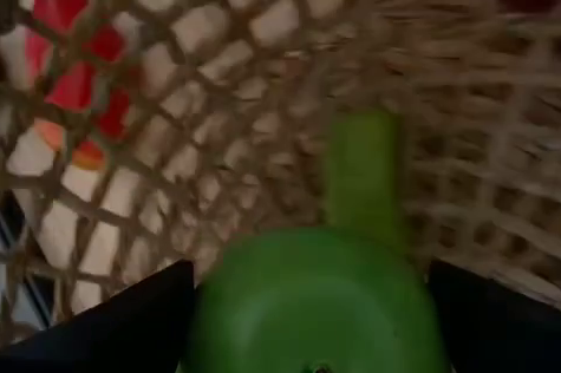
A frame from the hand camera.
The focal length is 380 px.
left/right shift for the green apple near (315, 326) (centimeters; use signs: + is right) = -0.3
